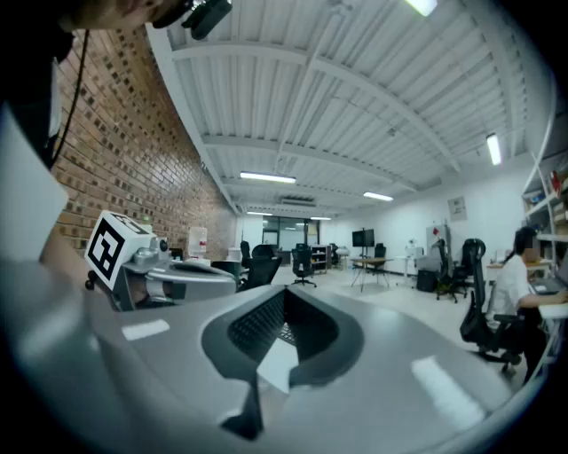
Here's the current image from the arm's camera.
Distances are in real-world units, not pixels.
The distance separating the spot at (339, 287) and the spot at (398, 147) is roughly 131.8 in.
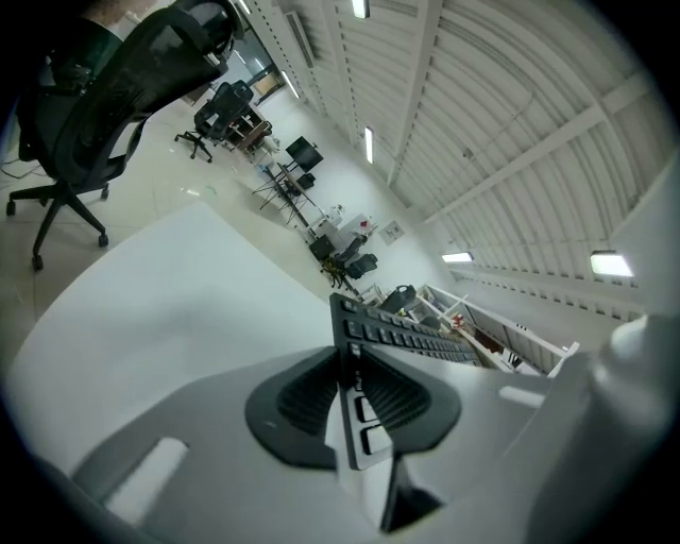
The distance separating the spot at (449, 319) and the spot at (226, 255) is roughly 112.1 in.
